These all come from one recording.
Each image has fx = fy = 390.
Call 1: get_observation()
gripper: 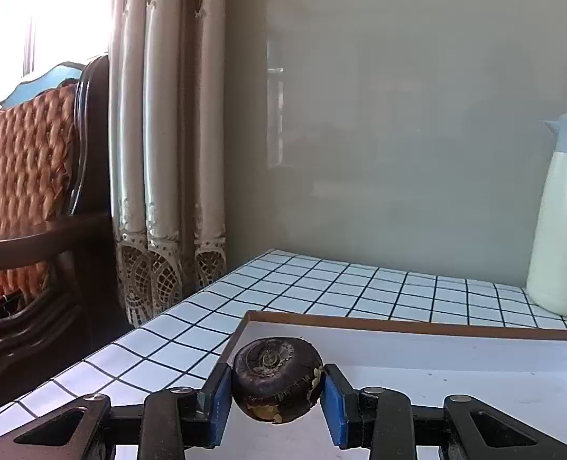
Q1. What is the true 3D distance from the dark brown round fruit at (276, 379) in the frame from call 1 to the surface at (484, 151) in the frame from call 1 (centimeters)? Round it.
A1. Approximately 56 cm.

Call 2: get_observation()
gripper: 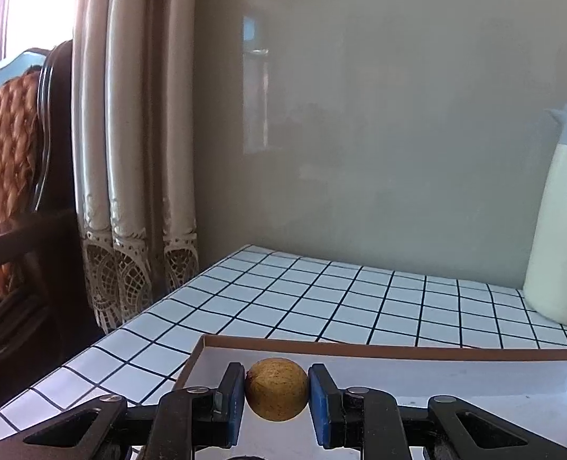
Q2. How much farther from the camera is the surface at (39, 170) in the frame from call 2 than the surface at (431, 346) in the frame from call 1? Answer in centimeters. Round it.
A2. 31 cm.

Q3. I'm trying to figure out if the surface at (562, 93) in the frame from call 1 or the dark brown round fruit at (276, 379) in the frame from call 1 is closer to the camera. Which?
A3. The dark brown round fruit at (276, 379) in the frame from call 1.

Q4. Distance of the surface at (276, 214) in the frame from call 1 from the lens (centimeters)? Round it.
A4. Approximately 72 cm.

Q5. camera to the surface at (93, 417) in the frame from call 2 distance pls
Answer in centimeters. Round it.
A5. Approximately 8 cm.

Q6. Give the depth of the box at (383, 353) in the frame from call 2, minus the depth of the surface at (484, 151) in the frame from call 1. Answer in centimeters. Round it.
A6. -28 cm.

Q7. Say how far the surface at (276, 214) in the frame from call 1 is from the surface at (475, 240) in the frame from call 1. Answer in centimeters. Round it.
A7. Approximately 35 cm.

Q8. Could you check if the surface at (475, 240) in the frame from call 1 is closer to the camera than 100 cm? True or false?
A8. True.

